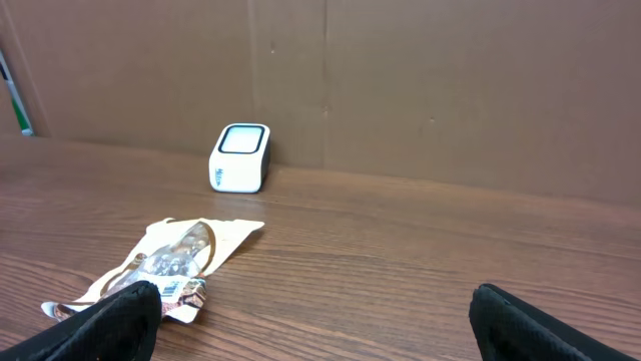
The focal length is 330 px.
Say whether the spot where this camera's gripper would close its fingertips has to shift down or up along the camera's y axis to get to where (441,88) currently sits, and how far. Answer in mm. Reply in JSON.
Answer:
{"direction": "up", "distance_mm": 187}

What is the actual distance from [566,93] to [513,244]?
260mm

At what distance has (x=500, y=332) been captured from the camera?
8.0 centimetres

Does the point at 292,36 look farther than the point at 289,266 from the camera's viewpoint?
Yes

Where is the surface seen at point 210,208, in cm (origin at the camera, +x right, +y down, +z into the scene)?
(-17.0, 4.6, 51.7)

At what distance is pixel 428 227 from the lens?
473mm

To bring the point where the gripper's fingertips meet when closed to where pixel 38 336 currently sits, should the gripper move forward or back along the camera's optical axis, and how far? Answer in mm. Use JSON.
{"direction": "back", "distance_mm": 33}

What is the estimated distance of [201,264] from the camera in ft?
1.243

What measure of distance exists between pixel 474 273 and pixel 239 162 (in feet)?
1.244

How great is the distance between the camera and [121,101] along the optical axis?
0.739m

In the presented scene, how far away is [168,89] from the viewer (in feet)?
2.268

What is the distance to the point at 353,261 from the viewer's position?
1.320ft

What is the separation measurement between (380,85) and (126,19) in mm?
527

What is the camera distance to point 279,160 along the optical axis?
68.9 centimetres

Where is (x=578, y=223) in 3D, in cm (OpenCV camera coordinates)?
(39.4, 6.7, 48.6)

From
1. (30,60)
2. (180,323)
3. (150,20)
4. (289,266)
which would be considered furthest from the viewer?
(30,60)

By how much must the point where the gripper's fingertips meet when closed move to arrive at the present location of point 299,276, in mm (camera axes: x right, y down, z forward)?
(-20, 78, 282)

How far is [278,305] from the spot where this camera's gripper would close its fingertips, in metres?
0.264

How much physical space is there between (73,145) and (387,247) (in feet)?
2.569

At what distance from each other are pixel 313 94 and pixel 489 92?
11.81 inches

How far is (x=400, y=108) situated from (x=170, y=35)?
1.542 ft

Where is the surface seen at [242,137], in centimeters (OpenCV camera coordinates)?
(-13.5, -7.4, 58.7)

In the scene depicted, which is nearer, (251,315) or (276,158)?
(251,315)

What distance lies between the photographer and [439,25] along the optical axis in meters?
0.510

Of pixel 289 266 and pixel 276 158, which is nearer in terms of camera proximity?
pixel 289 266

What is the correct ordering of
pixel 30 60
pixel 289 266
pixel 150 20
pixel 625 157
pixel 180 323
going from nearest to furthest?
1. pixel 180 323
2. pixel 289 266
3. pixel 625 157
4. pixel 150 20
5. pixel 30 60

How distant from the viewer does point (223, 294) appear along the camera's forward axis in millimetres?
349
